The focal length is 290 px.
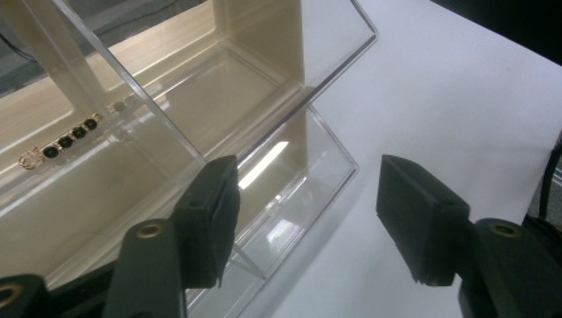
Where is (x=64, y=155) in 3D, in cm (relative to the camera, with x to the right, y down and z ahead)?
(-14.2, -0.2, 18.7)

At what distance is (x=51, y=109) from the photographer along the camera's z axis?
1.178ft

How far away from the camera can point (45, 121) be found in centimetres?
35.0

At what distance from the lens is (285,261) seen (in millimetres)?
296

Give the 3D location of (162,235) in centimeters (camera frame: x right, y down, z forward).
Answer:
(-2.7, 1.7, 6.6)

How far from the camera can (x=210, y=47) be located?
0.828 feet

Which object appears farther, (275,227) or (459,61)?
(459,61)

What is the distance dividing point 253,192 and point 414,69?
336 millimetres

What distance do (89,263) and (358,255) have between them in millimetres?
244

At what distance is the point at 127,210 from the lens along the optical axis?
0.177 m

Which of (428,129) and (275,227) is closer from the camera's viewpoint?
(275,227)

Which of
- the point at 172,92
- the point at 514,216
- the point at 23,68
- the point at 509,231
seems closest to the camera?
the point at 509,231

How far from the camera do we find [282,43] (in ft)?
0.750

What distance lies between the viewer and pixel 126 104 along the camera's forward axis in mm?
210

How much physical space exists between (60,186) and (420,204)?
203 millimetres

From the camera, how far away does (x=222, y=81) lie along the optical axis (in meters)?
0.238

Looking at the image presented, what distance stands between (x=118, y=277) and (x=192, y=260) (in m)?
0.021
